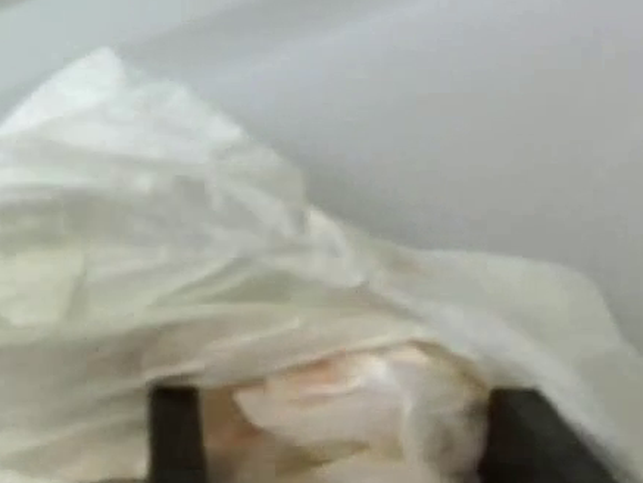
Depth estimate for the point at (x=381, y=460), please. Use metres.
The point at (x=381, y=460) sits about 0.165m away.
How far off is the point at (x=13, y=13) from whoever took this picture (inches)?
Around 6.8in.
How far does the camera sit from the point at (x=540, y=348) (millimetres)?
168mm.
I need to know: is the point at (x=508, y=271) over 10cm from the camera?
yep
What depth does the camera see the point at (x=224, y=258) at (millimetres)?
Roughly 160mm from the viewpoint.
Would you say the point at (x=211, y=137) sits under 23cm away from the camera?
yep
